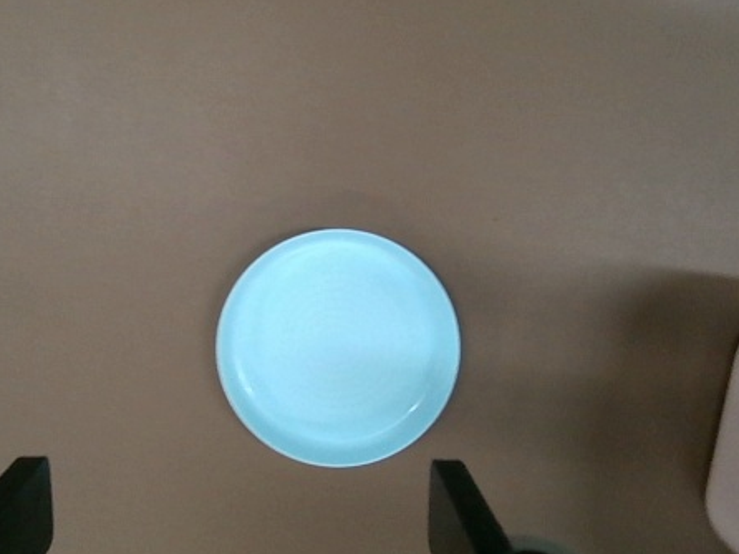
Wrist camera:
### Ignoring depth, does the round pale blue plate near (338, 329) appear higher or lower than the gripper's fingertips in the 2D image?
higher

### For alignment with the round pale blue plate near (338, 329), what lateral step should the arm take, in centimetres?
right 5.6 centimetres

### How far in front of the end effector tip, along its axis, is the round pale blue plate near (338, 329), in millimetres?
343 millimetres

